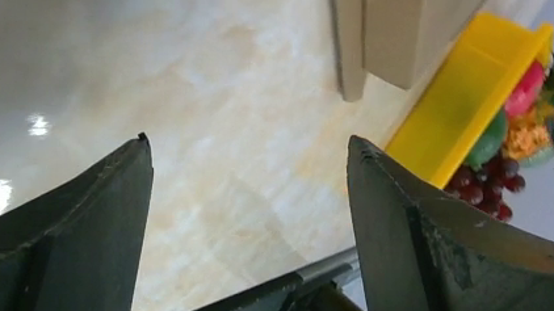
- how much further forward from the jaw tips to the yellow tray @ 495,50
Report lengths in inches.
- Roughly 9.3 inches.
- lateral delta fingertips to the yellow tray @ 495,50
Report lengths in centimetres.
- Right by 21.9 centimetres.
